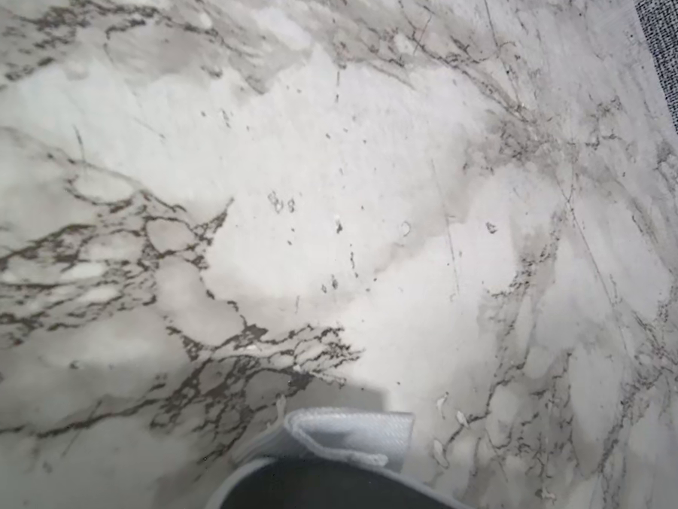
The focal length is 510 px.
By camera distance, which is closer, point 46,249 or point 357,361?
point 46,249

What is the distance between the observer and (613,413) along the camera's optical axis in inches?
10.91

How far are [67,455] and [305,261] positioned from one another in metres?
0.081

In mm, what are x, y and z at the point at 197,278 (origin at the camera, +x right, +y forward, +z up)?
(-35, 120, -6)

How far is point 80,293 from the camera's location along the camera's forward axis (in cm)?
9.9

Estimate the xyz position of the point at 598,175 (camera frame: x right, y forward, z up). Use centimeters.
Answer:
(16.9, 36.7, 4.7)

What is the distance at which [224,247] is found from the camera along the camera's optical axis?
12.9 cm

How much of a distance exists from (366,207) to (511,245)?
98 mm

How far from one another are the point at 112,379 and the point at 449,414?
119mm

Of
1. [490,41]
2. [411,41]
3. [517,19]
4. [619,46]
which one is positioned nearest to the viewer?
[411,41]

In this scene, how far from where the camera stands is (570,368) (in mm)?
255

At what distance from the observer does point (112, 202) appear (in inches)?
4.33

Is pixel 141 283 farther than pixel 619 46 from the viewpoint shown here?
No

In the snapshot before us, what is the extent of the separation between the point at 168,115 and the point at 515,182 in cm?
19.2

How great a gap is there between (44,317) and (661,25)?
777 millimetres

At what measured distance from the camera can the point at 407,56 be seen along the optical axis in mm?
228

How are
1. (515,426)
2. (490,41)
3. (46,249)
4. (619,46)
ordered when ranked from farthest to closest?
1. (619,46)
2. (490,41)
3. (515,426)
4. (46,249)

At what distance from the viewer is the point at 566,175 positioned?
12.76 inches

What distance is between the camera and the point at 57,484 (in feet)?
0.279

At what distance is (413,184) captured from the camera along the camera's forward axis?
20.2cm

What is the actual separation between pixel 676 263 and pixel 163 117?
1.463 feet

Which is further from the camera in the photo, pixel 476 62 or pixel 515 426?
pixel 476 62

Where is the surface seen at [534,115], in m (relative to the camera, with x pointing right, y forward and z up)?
(0.109, 0.314, 0.072)
